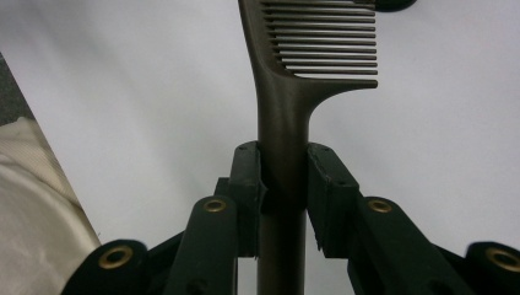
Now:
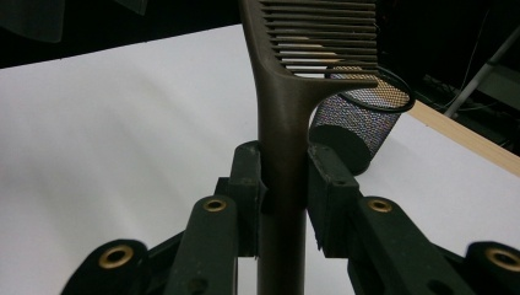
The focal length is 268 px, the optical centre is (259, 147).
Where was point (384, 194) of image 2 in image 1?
[431, 30]
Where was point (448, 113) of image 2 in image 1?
out of view
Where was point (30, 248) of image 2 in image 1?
[64, 78]
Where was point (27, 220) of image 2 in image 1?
[57, 55]
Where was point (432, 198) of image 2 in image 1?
[494, 34]
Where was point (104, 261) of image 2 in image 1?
on the gripper
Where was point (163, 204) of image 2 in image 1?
[180, 41]
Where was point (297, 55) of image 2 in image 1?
moved
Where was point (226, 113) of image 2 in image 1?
out of view
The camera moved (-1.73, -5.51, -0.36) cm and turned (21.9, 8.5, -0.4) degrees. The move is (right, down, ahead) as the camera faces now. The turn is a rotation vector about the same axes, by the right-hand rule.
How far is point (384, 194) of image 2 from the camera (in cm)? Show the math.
Same point in image 1: (431, 30)
Lens distortion: small
Corrected for the turn = (431, 30) rotated by (-21.9, -8.5, 0.4) degrees = (369, 144)
Parallax in y = 144 - 194 = -50 px
Pixels from centre = 144 - 147 = -3 px
Depth = (focal length * move down - pixels from centre * move ahead) / parallax = (268 * (-5.51) - (-3) * (-0.36)) / (-50) = (-1476.68 - 1.08) / (-50) = -1477.76 / (-50) = 29.6 cm
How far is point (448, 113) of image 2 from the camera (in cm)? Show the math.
Same point in image 1: out of view, so can't triangulate
Estimated depth ≈ 147.1 cm
